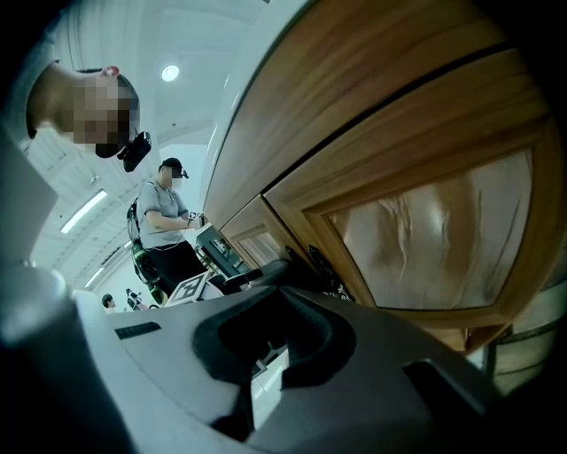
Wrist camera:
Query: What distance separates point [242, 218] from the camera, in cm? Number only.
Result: 21.3
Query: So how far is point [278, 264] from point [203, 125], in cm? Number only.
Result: 585.1
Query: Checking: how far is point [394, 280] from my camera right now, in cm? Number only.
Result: 10.8
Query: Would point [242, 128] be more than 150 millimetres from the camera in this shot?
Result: Nope.
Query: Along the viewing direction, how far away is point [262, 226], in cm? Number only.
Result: 19.1
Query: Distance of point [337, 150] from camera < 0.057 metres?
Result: Nope.
